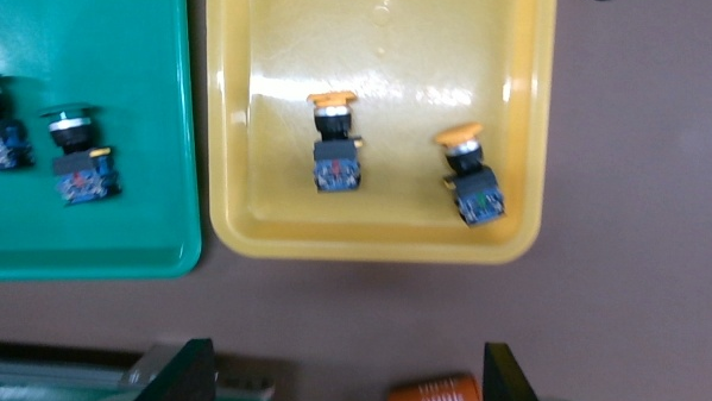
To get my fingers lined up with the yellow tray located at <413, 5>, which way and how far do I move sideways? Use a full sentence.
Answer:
The sideways correction needed to align the end effector with the yellow tray located at <413, 5> is 1.5 inches to the right.
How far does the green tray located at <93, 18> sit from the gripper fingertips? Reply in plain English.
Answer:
Distance from the fingertips to the green tray located at <93, 18>: 14.4 inches.
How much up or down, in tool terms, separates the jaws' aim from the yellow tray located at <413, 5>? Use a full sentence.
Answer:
In the wrist view, the vertical jog that puts the tool tip in line with the yellow tray located at <413, 5> is 7.1 inches up.
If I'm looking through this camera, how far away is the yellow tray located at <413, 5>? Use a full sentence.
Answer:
The z-distance from the camera to the yellow tray located at <413, 5> is 14.7 inches.
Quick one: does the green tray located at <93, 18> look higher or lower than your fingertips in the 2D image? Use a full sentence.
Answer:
The green tray located at <93, 18> is higher in the 2D image.
